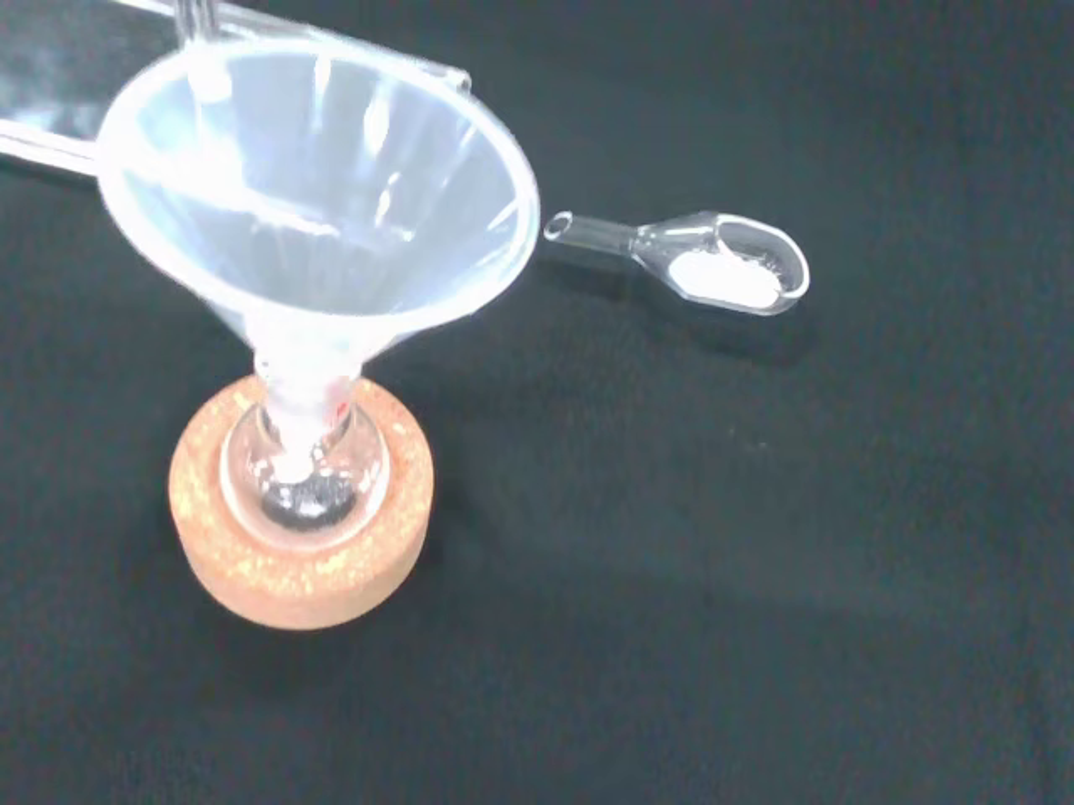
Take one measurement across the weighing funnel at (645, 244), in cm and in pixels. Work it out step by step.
True span ~ 10.9 cm
Edges: (547, 224), (809, 278)
Span in the image = sqrt((809 - 547)**2 + (278 - 224)**2) = 268 px
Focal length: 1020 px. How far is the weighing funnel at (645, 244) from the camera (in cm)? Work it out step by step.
Distance = focal length * true span / span in the image = 1020 * 10.9 / 268 = 41.5 cm
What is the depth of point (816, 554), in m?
0.37
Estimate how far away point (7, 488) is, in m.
0.33
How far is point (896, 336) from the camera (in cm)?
42.4
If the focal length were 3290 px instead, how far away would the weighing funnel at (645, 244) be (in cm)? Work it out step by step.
Distance = focal length * true span / span in the image = 3290 * 10.9 / 268 = 133.8 cm
